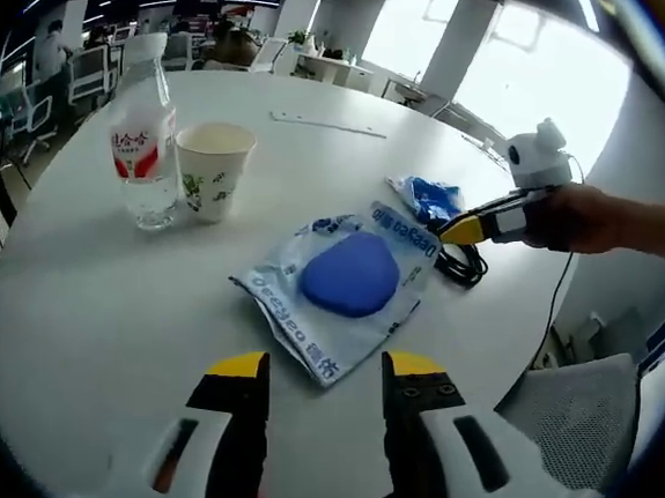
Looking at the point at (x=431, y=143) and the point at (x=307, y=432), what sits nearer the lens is the point at (x=307, y=432).
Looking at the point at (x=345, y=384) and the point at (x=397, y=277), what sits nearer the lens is the point at (x=345, y=384).
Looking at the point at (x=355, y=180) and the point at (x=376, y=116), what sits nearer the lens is the point at (x=355, y=180).
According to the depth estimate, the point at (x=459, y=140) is 41.7 inches from the camera.
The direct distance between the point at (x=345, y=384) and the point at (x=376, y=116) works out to 30.8 inches.
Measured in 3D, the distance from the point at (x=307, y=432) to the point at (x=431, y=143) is 32.7 inches.
